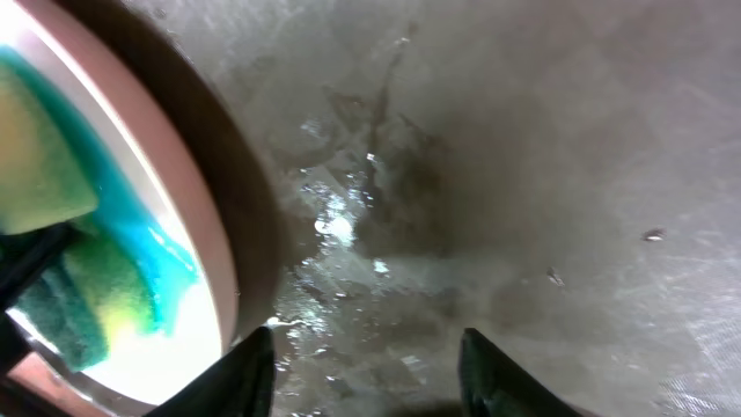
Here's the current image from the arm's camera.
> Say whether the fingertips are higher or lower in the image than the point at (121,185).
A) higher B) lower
B
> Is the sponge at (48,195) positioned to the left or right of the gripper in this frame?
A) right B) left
B
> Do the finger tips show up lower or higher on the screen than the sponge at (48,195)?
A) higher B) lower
B
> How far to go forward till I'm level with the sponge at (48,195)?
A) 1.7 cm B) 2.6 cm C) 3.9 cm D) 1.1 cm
C
